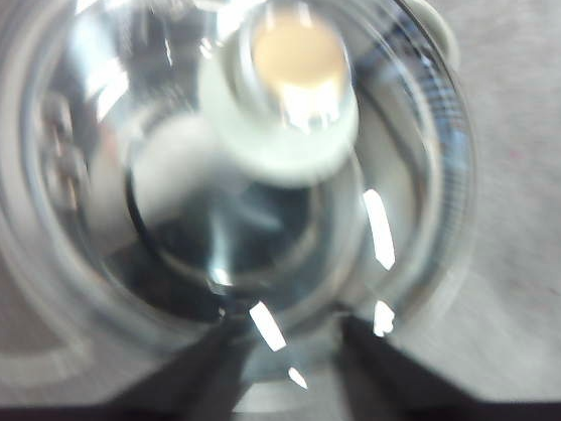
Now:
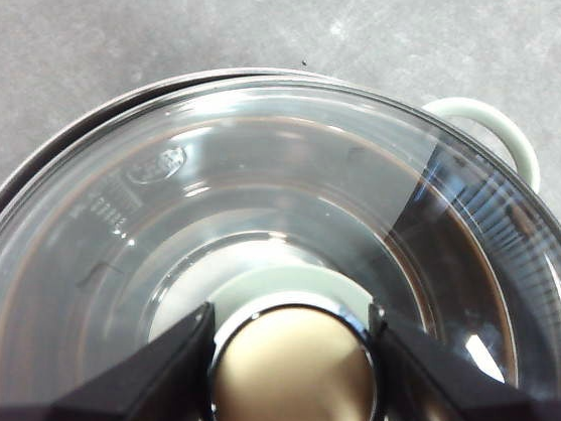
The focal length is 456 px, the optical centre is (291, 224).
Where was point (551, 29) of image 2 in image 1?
[468, 4]
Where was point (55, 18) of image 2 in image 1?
out of view
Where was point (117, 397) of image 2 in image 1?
on the gripper
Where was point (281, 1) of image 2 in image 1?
out of view
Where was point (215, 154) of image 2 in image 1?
out of view
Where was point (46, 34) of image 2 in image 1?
out of view
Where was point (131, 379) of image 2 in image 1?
on the gripper
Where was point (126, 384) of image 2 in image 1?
on the gripper
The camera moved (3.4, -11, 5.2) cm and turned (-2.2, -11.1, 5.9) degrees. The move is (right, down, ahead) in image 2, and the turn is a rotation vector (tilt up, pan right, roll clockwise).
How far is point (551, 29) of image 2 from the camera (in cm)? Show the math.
Same point in image 1: (468, 4)
Lens distortion: small
With the camera's turn undone = (468, 4) rotated by (2.2, 11.1, -5.9) degrees = (556, -65)
Parallax in y = -65 - 29 = -94 px
Pixels from centre = -65 - 224 = -289 px
Depth = (focal length * move down - pixels from centre * move ahead) / parallax = (456 * (-11) - (-289) * 5.2) / (-94) = (-5016 - (-1502.8)) / (-94) = -3513.2 / (-94) = 37.4 cm
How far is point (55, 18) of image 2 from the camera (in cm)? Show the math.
Same point in image 1: out of view, so can't triangulate
Depth by eye ~ 34.5 cm
